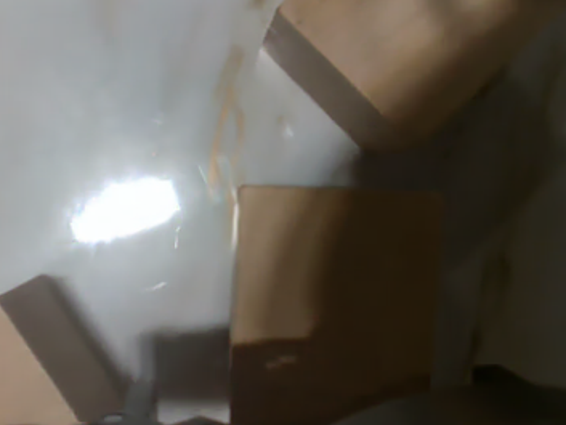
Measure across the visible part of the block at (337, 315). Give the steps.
True span ~ 5.8 cm
Edge pixels: (233, 311), (433, 320)
Apparent span = sqrt((433 - 233)**2 + (320 - 311)**2) = 200 px
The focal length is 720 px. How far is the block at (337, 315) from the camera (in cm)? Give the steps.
Depth = focal length * true span / apparent span = 720 * 5.8 / 200 = 20.9 cm
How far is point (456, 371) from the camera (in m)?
0.269
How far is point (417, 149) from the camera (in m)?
0.268
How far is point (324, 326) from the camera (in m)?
0.211
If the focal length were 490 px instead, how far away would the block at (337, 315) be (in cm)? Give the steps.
Depth = focal length * true span / apparent span = 490 * 5.8 / 200 = 14.2 cm
